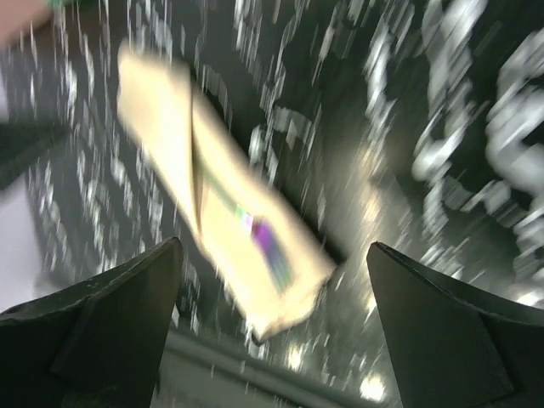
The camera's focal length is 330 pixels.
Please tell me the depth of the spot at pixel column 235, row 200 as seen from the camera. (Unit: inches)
10.4
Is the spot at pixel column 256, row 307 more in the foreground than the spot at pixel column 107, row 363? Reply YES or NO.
NO.
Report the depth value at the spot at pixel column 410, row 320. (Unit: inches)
4.1
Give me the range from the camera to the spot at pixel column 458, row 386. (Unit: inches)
3.0
